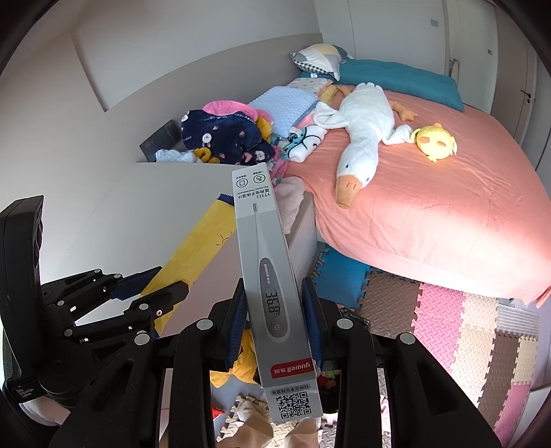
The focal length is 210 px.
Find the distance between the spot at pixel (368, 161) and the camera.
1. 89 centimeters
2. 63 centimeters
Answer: 2. 63 centimeters
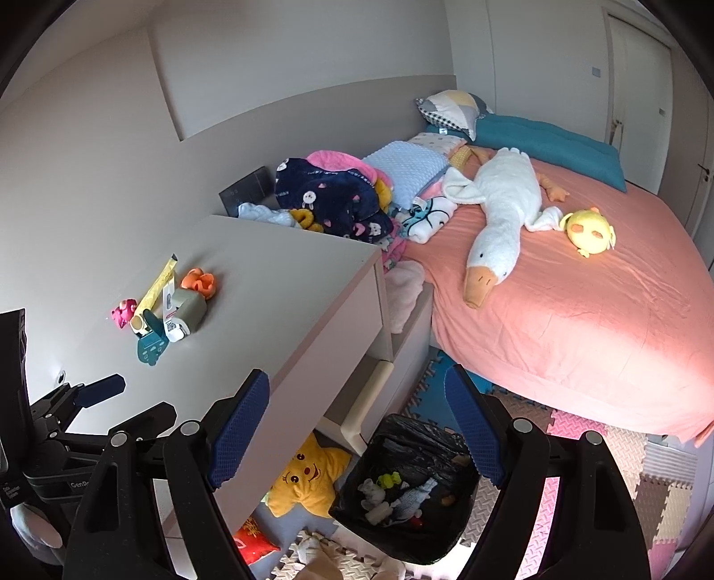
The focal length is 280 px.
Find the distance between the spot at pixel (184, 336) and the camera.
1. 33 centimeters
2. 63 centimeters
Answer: 1. 33 centimeters
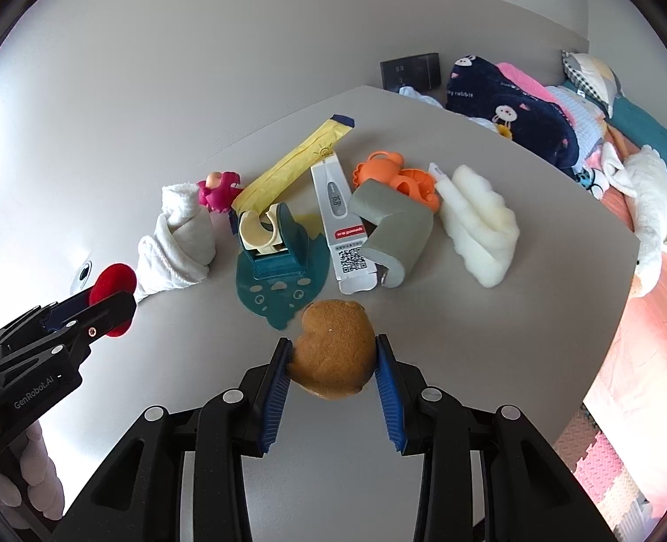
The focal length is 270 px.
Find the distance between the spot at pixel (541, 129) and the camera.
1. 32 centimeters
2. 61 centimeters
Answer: 1. 32 centimeters
